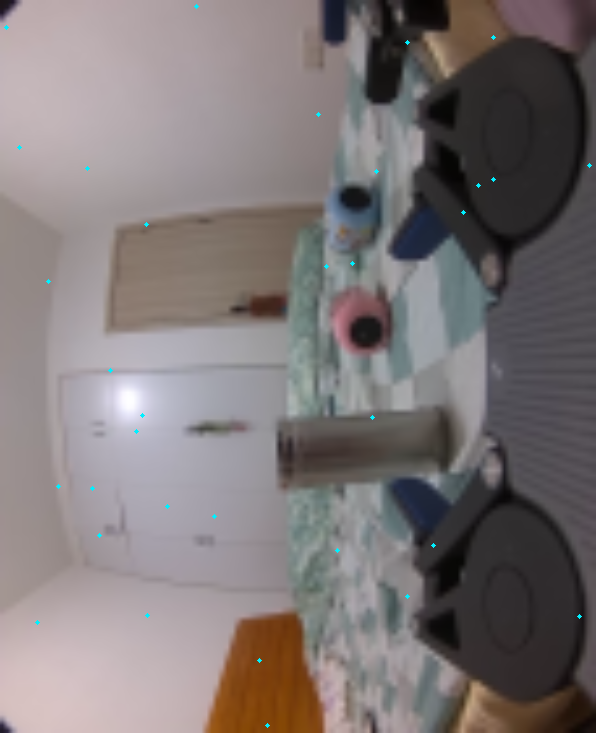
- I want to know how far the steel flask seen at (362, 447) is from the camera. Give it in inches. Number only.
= 10.6
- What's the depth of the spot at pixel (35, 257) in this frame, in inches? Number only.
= 84.0
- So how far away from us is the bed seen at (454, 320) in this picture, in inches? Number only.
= 9.5
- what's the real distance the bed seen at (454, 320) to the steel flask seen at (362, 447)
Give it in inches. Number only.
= 4.9
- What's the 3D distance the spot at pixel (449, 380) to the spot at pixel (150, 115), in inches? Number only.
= 78.4
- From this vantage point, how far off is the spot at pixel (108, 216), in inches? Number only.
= 91.4
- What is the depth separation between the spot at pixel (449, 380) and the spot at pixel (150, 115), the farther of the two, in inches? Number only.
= 42.7
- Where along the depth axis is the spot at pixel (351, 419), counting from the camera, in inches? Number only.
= 11.3
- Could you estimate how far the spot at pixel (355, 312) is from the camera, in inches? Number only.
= 17.5
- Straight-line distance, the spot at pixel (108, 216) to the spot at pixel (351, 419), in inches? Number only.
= 115.8
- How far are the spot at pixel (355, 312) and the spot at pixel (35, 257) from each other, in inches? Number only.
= 119.3
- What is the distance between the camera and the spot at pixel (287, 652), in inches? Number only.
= 55.0
